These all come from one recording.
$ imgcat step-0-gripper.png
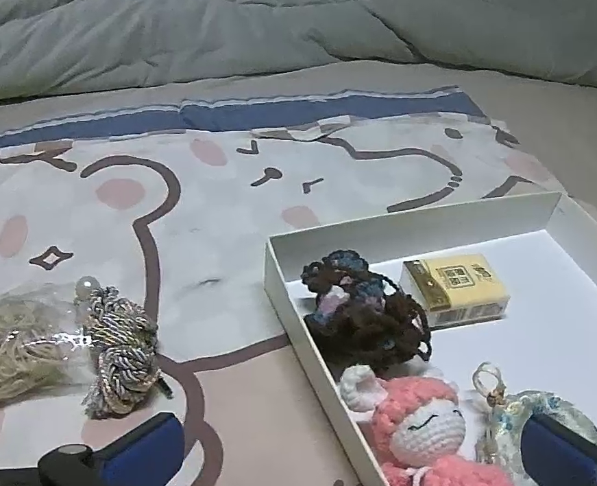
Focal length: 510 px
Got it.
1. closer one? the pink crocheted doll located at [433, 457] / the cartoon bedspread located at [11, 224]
The nearer one is the pink crocheted doll.
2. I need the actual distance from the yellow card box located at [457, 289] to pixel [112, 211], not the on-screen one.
approx 29.6 cm
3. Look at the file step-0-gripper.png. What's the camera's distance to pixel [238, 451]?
About 28.8 cm from the camera.
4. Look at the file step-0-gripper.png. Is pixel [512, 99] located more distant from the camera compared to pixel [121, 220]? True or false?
true
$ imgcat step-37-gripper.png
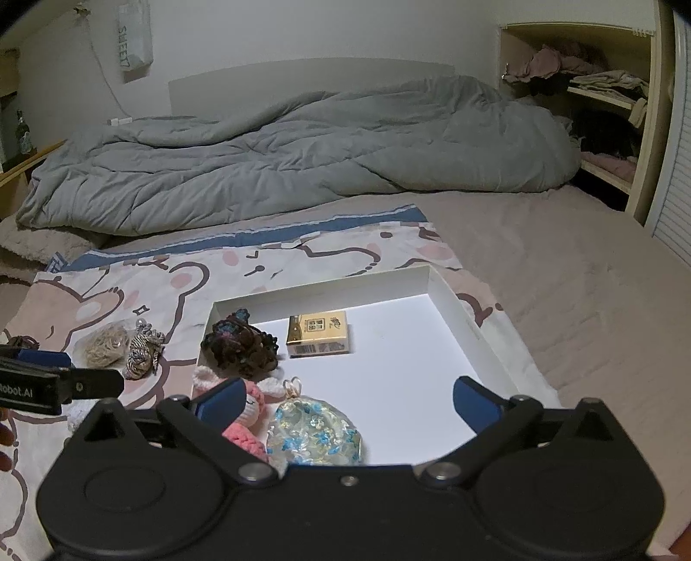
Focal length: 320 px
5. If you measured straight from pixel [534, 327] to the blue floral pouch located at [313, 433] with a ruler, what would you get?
Roughly 35.6 cm.
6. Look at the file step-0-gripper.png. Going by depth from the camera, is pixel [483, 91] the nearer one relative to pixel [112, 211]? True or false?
false
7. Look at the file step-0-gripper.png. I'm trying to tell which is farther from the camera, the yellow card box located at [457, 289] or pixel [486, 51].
The farther one is pixel [486, 51].
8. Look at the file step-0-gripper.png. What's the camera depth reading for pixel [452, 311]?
Maybe 36.8 cm.
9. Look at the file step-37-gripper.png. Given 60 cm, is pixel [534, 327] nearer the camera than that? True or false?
true
